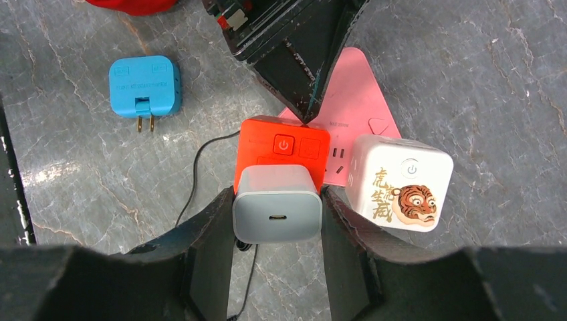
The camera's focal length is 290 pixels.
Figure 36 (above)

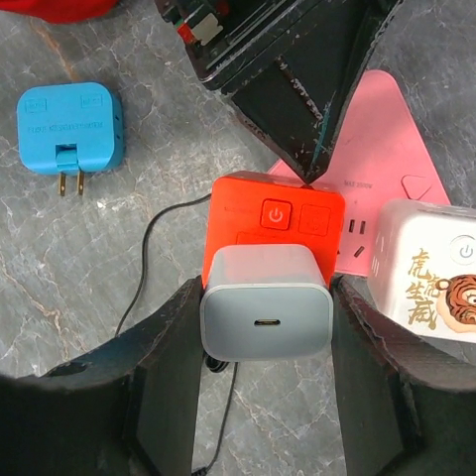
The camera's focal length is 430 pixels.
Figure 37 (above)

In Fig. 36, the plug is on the left.
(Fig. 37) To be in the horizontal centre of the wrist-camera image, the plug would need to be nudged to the right.
